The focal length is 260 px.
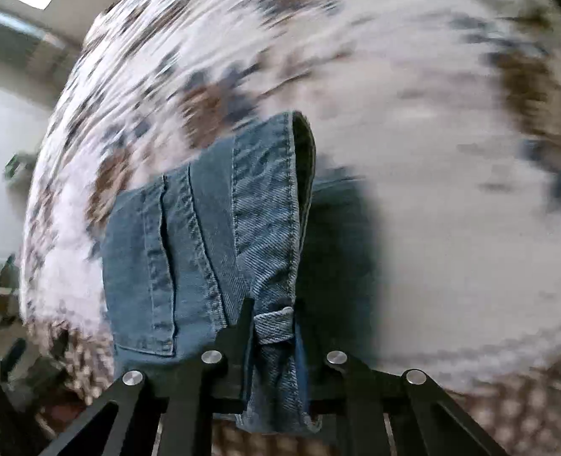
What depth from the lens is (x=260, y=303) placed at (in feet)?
0.328

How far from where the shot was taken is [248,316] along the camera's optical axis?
93 millimetres

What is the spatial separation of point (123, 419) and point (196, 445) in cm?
1.9

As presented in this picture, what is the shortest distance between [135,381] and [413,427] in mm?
73

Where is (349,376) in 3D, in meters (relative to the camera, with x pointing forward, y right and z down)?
(0.062, 0.019, 0.040)

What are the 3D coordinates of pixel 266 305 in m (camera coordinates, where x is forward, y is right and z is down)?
(0.099, -0.005, 0.030)

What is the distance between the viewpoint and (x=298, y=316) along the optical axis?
9.2 centimetres

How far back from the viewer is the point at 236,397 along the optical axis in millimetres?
58

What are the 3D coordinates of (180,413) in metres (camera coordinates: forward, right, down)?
(0.047, -0.022, 0.043)

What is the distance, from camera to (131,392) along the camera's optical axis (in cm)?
4.9

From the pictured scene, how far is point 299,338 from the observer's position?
0.268ft

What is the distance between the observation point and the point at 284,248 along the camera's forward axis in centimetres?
10.4

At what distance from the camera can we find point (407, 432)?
0.045 metres

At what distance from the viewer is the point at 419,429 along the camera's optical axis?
0.041 m
